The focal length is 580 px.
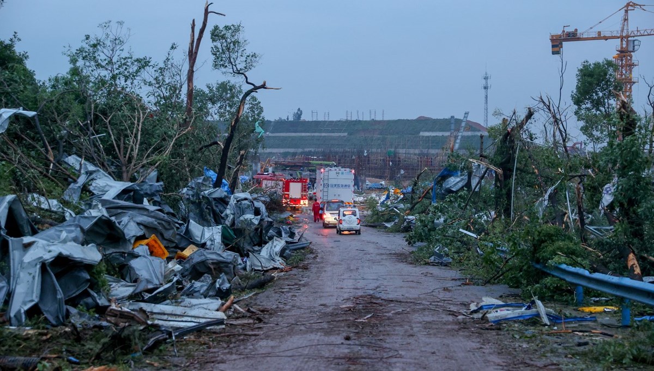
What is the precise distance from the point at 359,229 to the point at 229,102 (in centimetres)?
1671

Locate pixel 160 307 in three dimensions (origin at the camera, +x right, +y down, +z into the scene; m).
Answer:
(-2.36, 1.73, 8.27)

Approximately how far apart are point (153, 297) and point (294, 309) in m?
2.33

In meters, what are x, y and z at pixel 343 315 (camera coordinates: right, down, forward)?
(0.25, 2.00, 9.02)

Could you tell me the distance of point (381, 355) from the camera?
6465 mm

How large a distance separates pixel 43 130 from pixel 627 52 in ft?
163

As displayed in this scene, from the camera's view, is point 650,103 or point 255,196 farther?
point 255,196

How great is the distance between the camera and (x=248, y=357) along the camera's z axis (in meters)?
6.47

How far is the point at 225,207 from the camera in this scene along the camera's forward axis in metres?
18.1

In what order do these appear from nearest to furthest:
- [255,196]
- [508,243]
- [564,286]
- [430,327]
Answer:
[430,327]
[564,286]
[508,243]
[255,196]

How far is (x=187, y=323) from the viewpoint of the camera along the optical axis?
779cm

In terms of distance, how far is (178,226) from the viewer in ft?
47.3

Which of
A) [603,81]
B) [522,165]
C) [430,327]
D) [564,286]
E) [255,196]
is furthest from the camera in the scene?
[603,81]

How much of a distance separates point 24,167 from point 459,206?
14.6 metres

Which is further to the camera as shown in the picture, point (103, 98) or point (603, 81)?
point (603, 81)

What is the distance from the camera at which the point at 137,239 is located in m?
12.2

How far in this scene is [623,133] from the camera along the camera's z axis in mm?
10578

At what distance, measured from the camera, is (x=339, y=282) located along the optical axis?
1342 centimetres

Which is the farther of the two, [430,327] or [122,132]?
[122,132]

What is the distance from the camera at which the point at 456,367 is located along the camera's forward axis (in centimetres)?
598

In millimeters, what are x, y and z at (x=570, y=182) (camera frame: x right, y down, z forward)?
(5775, -71, 13828)

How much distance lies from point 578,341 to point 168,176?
15.5 meters

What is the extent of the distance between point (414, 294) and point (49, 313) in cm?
663
